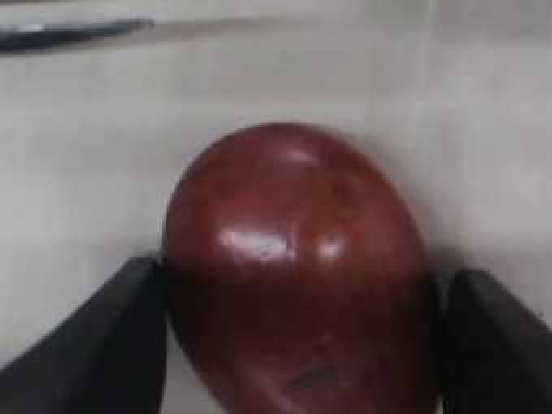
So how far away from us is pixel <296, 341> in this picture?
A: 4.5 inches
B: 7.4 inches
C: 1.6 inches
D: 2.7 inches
A
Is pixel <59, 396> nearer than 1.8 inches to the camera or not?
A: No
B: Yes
A
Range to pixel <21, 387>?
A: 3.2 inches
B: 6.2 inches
A
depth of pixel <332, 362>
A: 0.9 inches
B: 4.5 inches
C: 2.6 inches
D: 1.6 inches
B
